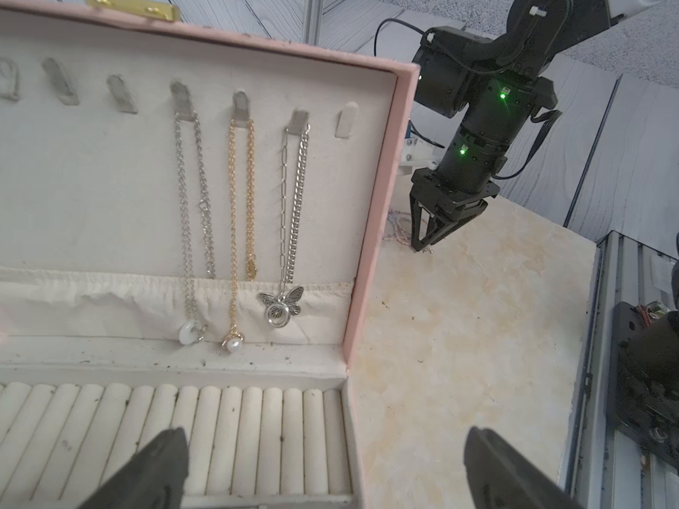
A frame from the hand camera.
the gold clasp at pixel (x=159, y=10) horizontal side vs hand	left
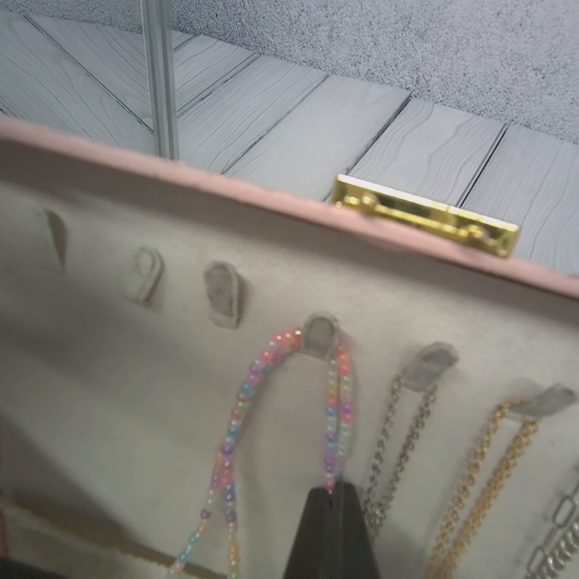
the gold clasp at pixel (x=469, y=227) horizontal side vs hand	right
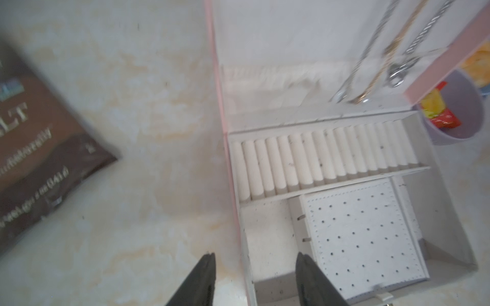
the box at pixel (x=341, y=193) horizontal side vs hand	right
